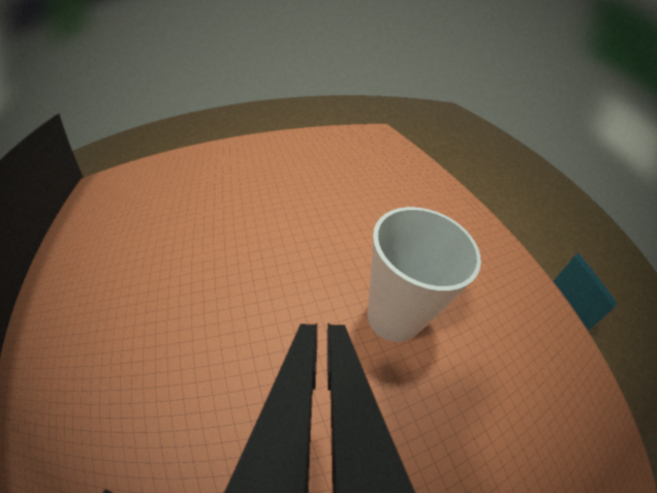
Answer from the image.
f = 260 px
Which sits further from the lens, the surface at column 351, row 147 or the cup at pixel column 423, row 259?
the surface at column 351, row 147
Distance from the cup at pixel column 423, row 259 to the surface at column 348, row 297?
8.2 cm
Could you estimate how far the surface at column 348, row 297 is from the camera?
26.0 cm
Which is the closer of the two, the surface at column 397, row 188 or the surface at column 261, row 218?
the surface at column 261, row 218
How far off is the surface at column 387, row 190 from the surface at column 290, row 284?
22.4 cm
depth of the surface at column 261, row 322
23.4 cm
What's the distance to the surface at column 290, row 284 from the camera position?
26.7 cm
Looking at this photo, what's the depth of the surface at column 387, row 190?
39.8 cm
